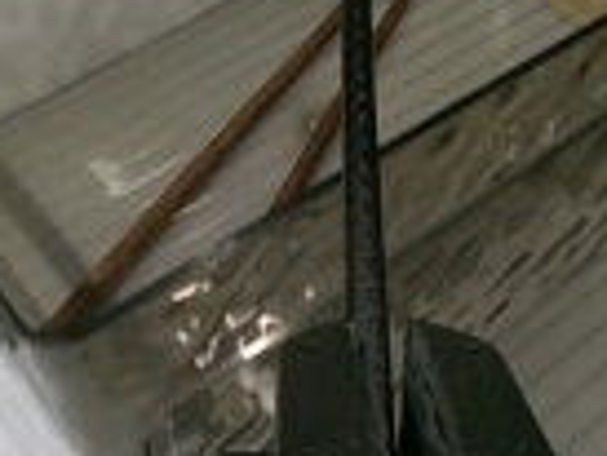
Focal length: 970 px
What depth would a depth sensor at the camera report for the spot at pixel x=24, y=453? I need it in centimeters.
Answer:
26.7
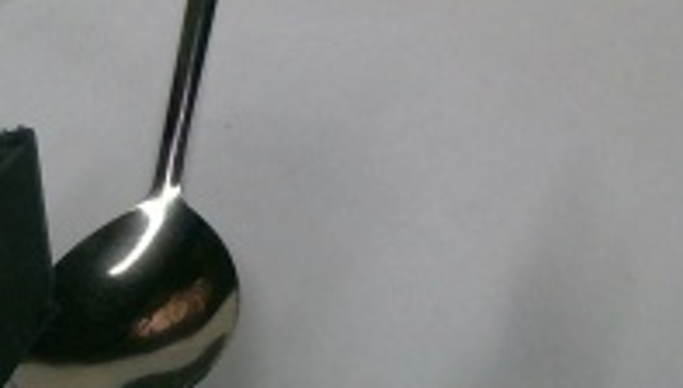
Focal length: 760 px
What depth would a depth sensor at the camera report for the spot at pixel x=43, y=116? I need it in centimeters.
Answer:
16.4
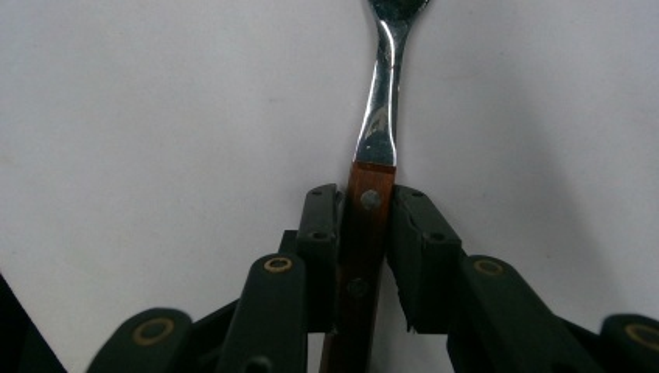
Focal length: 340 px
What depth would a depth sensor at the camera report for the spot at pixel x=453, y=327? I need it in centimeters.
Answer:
6.8
